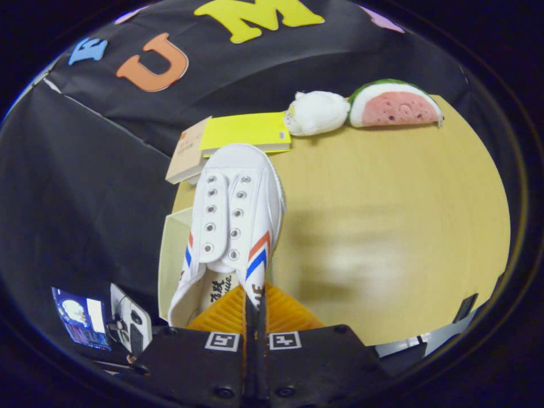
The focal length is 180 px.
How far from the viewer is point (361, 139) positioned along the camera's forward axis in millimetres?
433

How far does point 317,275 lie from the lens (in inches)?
13.13

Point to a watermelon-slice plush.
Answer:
(392, 104)

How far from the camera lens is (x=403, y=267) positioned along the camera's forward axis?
26.0 cm

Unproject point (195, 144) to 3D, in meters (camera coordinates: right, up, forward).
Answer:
(-0.247, 0.226, 0.533)

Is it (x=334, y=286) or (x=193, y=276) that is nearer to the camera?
(x=193, y=276)

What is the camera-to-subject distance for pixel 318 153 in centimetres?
47.4

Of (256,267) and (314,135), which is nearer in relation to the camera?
(256,267)

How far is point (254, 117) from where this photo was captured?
1.755ft

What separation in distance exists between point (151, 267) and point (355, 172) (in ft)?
3.571

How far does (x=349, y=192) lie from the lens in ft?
1.274

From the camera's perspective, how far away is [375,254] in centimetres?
30.1

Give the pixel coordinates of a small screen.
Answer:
(81, 317)

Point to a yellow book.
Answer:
[245, 131]

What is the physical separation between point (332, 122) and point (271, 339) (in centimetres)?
49.0

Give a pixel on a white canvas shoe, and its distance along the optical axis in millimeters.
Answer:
[234, 221], 127 millimeters

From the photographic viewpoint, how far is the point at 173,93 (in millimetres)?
558

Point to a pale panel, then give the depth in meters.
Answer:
(170, 258), 0.334 meters

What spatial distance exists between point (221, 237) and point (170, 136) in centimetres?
94.7

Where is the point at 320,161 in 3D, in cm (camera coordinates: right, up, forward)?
(12.9, 12.9, 46.1)

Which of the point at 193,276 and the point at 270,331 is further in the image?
the point at 193,276

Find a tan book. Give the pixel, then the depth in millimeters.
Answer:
(186, 153), 534 millimeters

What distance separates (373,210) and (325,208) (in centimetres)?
10.9
